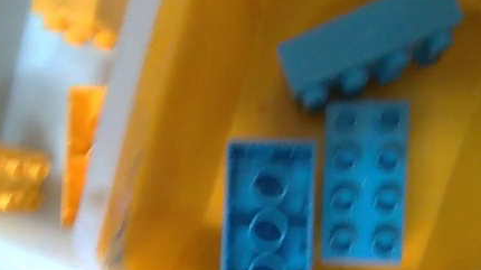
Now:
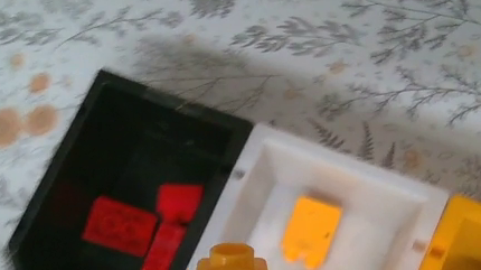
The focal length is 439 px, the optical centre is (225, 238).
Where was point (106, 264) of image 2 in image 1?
out of view
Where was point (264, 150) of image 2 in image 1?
out of view
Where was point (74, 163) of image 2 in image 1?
out of view
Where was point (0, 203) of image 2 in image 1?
out of view
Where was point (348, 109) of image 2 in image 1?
out of view
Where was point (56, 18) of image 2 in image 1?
out of view
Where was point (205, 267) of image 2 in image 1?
moved
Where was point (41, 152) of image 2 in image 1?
out of view
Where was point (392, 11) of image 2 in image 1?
out of view
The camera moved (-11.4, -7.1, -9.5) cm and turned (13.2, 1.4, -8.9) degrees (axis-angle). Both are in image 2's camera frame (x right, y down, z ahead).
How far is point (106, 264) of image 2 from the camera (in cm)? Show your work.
Same point in image 1: out of view, so can't triangulate
Estimated depth ≈ 35.5 cm
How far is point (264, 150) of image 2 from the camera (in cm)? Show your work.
Same point in image 1: out of view, so can't triangulate
Estimated depth ≈ 27.6 cm
